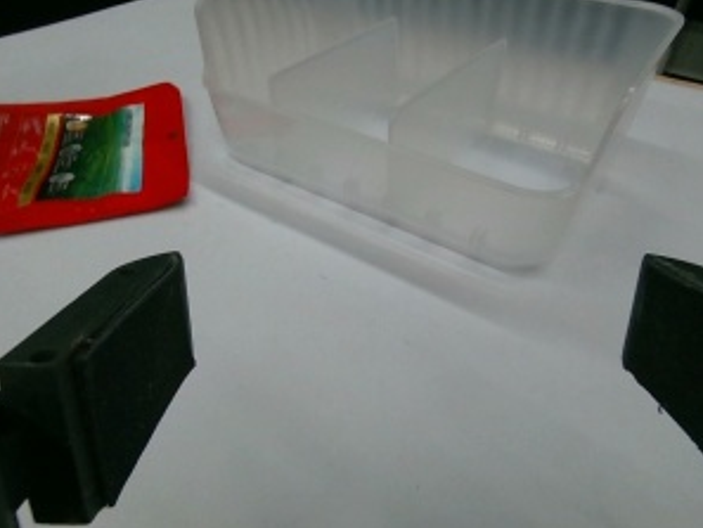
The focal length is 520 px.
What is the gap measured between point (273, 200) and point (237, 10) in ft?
0.396

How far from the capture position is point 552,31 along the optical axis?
0.299 meters

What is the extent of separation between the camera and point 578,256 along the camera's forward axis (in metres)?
0.255

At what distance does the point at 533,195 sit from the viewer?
20.9 centimetres

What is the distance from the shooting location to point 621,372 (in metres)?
0.204

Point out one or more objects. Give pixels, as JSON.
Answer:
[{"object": "clear divided container", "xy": [429, 129]}]

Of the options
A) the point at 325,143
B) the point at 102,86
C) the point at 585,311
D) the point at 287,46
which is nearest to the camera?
the point at 585,311

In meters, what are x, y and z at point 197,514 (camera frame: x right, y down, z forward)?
(-0.050, 0.081, 0.168)

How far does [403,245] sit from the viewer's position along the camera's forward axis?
0.864 feet

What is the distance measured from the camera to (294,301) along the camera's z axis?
0.776ft

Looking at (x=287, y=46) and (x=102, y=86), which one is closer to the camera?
(x=287, y=46)

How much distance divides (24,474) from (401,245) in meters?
0.213

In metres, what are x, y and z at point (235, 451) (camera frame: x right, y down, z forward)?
(-0.041, 0.066, 0.184)

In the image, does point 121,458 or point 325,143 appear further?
point 325,143

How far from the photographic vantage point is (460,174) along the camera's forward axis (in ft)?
0.732

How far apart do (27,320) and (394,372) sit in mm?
165

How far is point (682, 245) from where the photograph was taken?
26.0cm

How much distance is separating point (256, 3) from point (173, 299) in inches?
11.39
